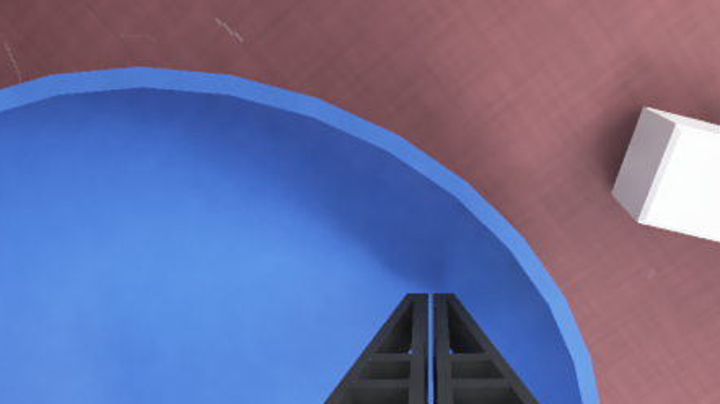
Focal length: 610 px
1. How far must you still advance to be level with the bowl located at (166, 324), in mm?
16
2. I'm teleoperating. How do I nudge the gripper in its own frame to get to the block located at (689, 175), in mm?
50 right; 31 up; 1 back
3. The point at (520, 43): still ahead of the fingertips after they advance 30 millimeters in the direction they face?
Nope.
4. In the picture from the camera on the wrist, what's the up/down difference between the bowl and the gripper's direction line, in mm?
11 down
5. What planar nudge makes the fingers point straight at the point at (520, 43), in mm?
19 right; 54 up
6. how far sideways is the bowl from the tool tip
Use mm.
64 left
